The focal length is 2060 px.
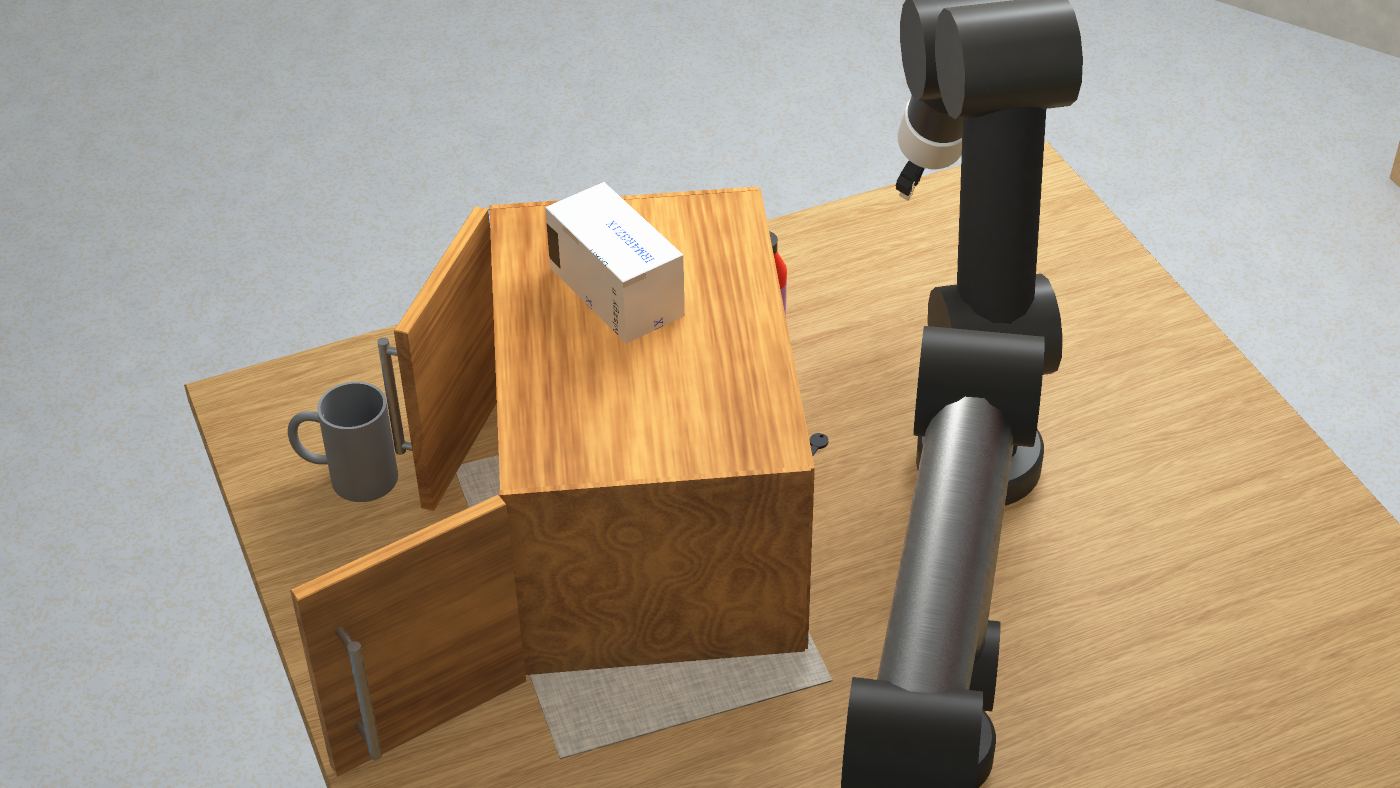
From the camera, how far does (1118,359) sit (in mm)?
2200

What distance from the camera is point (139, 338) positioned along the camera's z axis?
3.474 meters

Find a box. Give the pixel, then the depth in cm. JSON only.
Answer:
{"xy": [616, 262], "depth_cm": 183.3}

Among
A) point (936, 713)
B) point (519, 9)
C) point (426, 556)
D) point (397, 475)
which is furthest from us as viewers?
point (519, 9)

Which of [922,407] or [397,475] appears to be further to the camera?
[397,475]

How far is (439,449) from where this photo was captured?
6.636ft

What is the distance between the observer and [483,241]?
6.622 feet

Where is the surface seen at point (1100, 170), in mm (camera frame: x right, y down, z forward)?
(735, -410, 3773)

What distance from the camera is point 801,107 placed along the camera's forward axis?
12.882 ft

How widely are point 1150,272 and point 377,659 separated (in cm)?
102.1

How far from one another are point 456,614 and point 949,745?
0.619 metres

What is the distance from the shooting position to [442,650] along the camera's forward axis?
1793 millimetres

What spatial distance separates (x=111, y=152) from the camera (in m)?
3.852

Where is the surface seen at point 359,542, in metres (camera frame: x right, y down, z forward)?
(-0.335, 0.146, 2.023)

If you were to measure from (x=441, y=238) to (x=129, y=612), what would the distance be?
0.943 meters

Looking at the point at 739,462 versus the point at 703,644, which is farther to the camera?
the point at 703,644

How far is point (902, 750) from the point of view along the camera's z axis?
127.8 centimetres

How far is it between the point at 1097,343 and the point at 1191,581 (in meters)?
0.342
